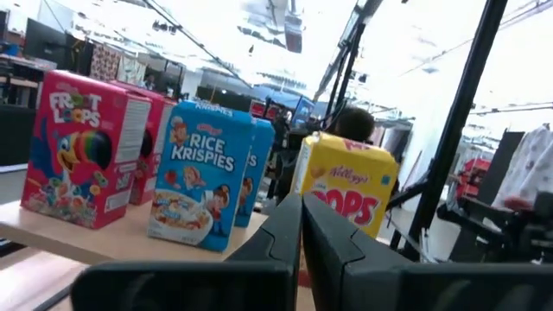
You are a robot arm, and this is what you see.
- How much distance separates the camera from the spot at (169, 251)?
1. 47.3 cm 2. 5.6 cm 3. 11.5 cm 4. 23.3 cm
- 4.
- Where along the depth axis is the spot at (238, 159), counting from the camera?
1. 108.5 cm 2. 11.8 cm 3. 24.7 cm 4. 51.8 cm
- 3.
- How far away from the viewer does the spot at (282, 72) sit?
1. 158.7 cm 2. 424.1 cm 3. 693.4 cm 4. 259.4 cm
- 2.
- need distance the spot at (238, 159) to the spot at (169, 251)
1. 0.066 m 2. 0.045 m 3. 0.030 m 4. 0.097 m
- 4.
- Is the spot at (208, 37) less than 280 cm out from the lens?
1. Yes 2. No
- 2.
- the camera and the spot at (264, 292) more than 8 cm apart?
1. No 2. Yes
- 1.
